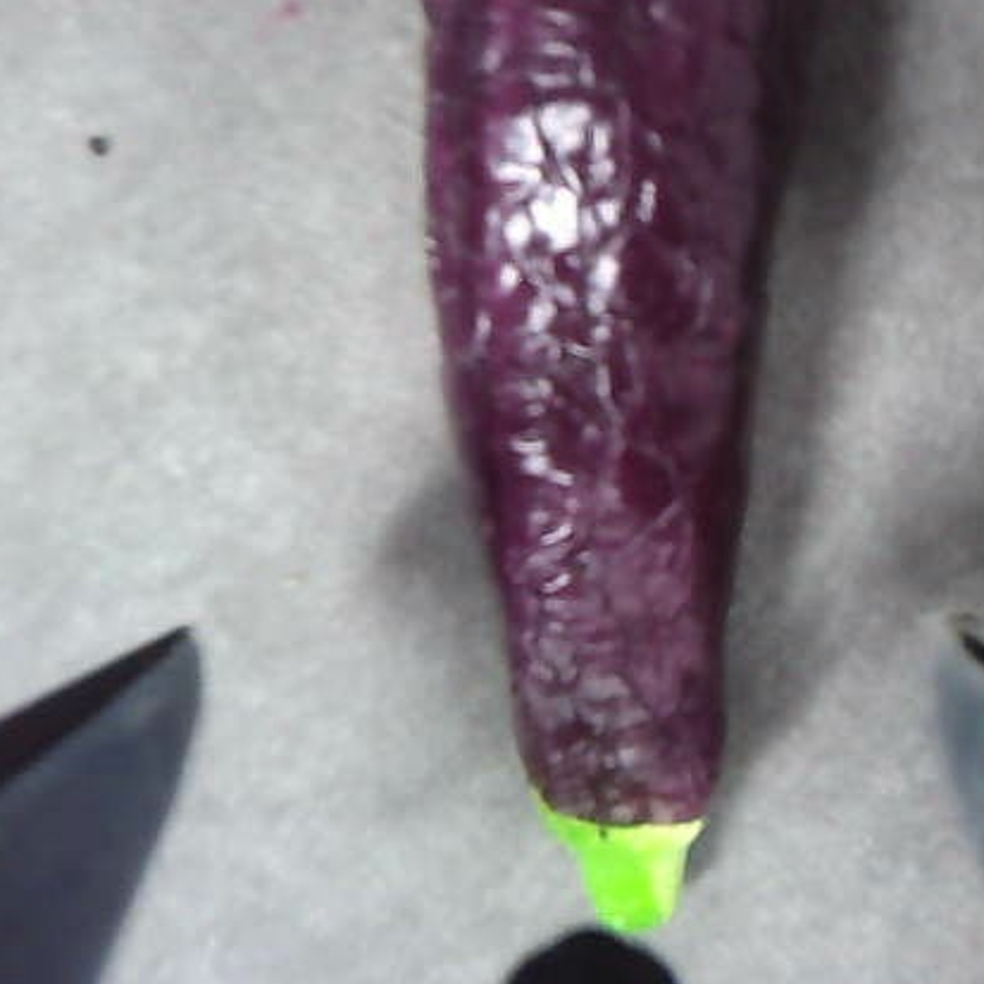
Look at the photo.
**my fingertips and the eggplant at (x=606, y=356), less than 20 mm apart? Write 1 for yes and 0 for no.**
0

